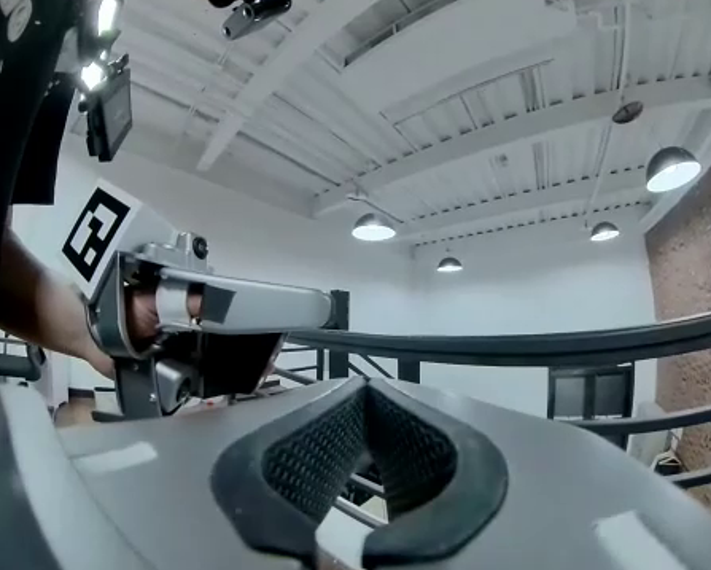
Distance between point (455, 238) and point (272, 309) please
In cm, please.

554.7

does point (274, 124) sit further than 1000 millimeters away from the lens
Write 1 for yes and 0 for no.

1

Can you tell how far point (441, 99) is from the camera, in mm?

1403

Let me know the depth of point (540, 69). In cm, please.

115.7

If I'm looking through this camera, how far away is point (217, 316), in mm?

122

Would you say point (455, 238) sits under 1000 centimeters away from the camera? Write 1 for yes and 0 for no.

1

